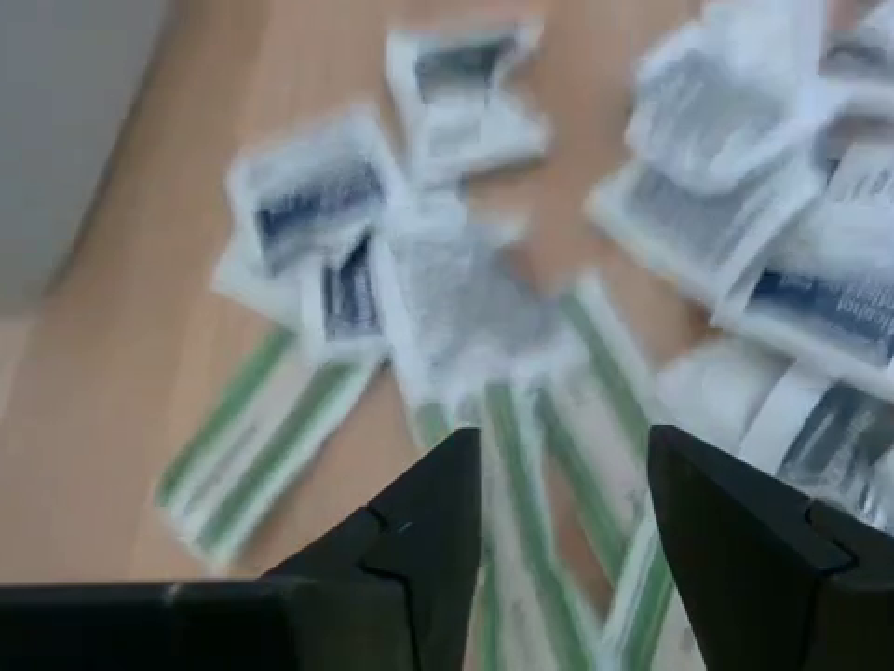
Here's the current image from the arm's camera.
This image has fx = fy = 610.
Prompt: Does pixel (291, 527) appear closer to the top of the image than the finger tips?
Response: No.

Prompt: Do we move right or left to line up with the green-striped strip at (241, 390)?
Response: Should be left.

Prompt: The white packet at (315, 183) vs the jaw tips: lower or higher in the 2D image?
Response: In the 2D image, the white packet at (315, 183) appears higher than the jaw tips.

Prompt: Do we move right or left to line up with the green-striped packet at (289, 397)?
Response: I'd say left.

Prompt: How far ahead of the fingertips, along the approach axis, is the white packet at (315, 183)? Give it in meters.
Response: 0.09 meters more.

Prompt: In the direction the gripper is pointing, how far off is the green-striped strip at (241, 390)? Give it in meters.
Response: 0.05 meters.

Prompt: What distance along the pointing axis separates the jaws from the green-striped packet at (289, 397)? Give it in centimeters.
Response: Roughly 5 centimeters ahead of the tips.

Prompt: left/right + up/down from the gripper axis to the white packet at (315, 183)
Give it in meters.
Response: Move the gripper 0.07 meters to the left and 0.04 meters up.

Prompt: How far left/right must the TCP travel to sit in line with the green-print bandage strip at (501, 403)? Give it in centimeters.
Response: 1 centimeter to the left, more or less.

